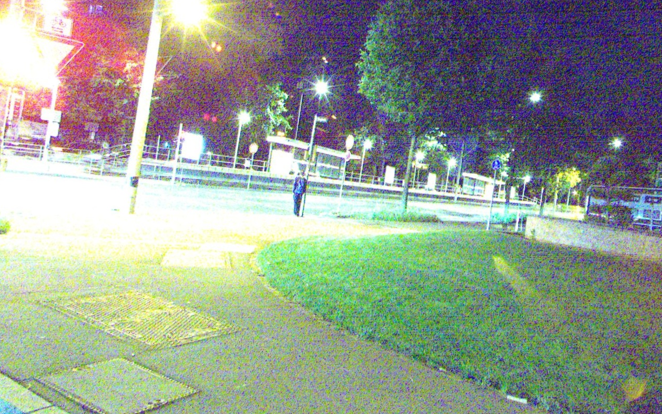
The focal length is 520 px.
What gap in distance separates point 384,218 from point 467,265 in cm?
1552

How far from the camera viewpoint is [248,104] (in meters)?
55.5

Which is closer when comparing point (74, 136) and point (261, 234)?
point (261, 234)

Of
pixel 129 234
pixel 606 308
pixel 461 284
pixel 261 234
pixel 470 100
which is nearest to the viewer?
pixel 606 308

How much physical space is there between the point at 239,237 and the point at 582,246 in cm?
673

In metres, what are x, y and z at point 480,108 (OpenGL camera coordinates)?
(6.98, 4.46, -23.52)

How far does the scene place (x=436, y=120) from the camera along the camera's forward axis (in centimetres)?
2341

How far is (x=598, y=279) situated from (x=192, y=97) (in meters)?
72.1

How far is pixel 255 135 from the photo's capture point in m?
58.7

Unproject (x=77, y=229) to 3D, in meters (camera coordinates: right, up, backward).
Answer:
(-4.67, -0.39, -10.33)

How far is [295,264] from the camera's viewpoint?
7.83 metres

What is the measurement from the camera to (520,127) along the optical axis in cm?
3390

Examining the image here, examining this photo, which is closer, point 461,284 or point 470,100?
point 461,284

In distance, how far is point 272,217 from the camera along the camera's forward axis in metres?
18.3

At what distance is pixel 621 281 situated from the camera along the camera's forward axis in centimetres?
586

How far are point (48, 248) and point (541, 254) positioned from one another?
707 cm

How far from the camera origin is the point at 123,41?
4727 cm

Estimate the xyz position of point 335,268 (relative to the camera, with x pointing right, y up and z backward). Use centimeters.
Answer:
(8, -82, -736)

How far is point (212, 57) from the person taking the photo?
7549 cm

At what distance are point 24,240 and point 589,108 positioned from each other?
4300 cm

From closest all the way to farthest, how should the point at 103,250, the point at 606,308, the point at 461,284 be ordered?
the point at 606,308 → the point at 461,284 → the point at 103,250

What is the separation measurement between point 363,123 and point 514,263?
66.5 meters

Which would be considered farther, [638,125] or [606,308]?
[638,125]
